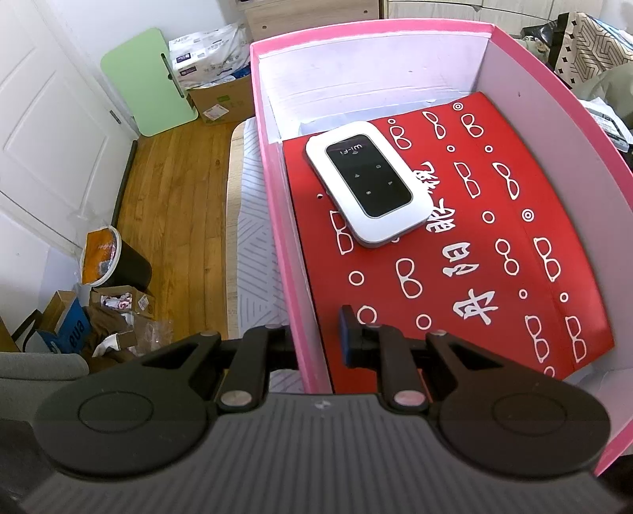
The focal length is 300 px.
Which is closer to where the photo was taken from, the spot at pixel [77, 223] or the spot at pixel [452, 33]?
the spot at pixel [452, 33]
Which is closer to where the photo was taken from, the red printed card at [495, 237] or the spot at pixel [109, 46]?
the red printed card at [495, 237]
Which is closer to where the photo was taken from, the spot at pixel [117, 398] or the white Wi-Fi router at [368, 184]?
the spot at pixel [117, 398]
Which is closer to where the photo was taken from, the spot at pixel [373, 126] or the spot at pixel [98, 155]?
the spot at pixel [373, 126]
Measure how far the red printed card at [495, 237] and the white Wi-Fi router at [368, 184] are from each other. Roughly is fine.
about 10cm
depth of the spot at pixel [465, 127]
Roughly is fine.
about 22cm
